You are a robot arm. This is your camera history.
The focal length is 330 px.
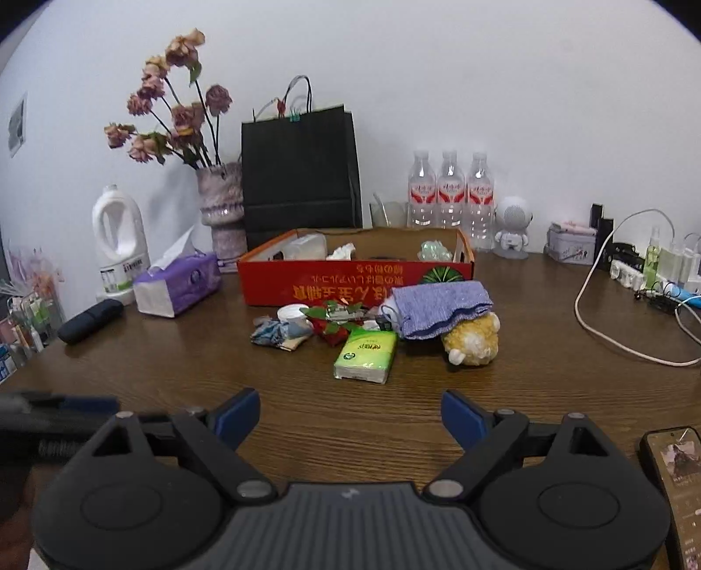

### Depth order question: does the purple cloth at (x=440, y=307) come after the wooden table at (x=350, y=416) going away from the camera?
yes

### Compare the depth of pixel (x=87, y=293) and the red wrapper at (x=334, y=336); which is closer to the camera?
the red wrapper at (x=334, y=336)

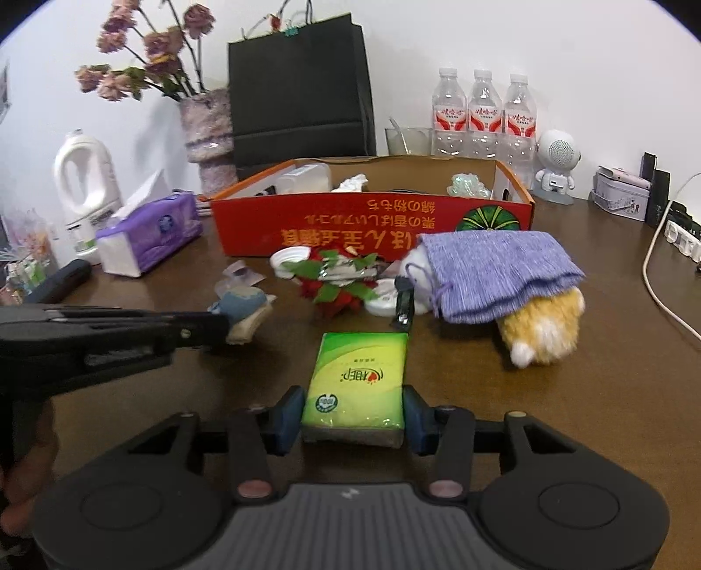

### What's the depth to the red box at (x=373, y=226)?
11.1 in

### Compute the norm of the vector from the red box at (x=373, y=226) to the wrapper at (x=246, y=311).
5.7 in

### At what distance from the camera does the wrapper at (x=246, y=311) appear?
7.5 in

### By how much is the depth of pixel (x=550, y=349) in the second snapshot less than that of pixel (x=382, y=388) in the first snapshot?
4.9 in

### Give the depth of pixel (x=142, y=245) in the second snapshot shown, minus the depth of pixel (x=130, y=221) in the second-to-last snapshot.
-7.1 in

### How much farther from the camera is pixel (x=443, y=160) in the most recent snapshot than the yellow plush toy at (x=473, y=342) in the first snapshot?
5.7 in

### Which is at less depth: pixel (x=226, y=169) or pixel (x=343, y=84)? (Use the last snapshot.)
pixel (x=343, y=84)

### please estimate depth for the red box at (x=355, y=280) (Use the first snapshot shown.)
16.2 in

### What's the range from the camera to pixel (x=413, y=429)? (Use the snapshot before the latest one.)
9.3 in

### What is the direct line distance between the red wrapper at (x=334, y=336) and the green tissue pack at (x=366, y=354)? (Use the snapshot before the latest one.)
2.4 in

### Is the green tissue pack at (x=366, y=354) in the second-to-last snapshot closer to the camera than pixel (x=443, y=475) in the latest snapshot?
no

